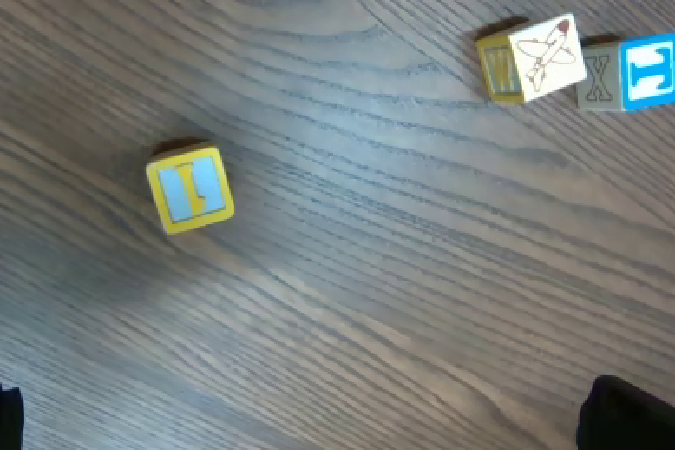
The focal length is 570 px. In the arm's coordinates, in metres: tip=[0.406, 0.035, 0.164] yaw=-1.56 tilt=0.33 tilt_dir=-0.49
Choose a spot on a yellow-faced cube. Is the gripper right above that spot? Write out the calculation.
Yellow-faced cube: at (186, 178)
Spot straight below the gripper: (218, 220)
Error right in the picture ≈ -0.014 m
Error up in the picture ≈ 0.024 m
Picture right, in the arm's axes = (cos(yaw), sin(yaw)) = (cos(-1.56), sin(-1.56)) = (0.011, -1.000)
Picture up, in the arm's axes = (-sin(yaw), cos(yaw)) = (1.000, 0.011)
Move = error right * picture right + error up * picture up = -0.014 * (0.011, -1.000) + 0.024 * (1.000, 0.011) = (0.024, 0.014) m
New position = tip + move = (0.406, 0.035) + (0.024, 0.014) = (0.430, 0.049) m
Length of the move = sqrt(0.024^2 + 0.014^2) = 0.028 m
Lined up (within 0.02 m)? 0.028 >= 0.02, so no
